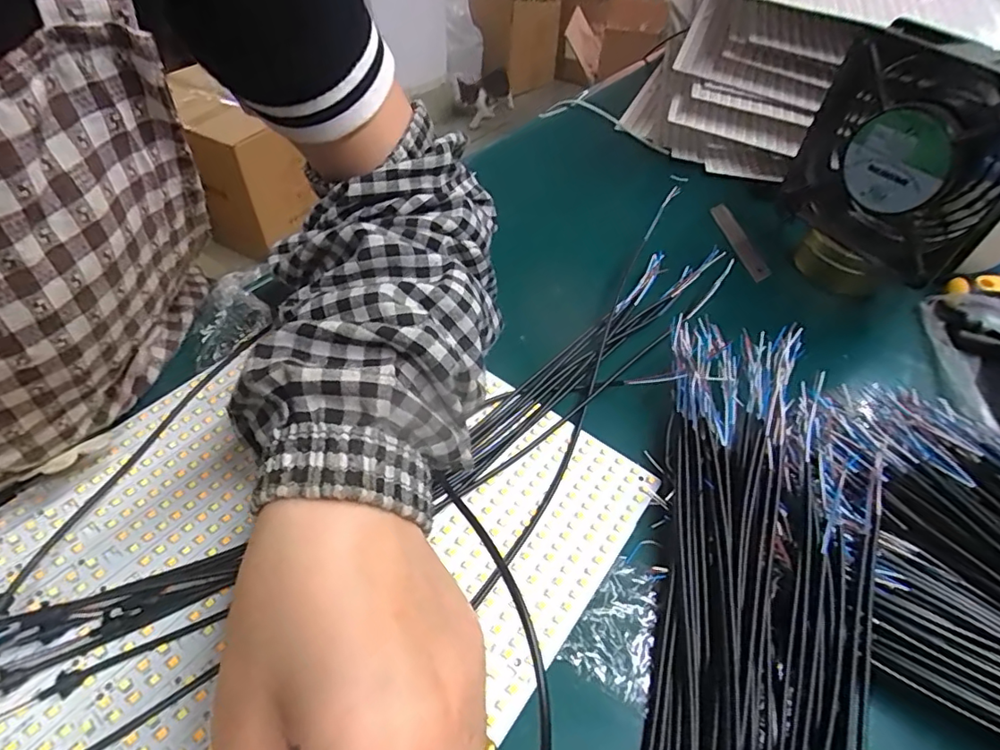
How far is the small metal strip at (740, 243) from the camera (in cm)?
42.9
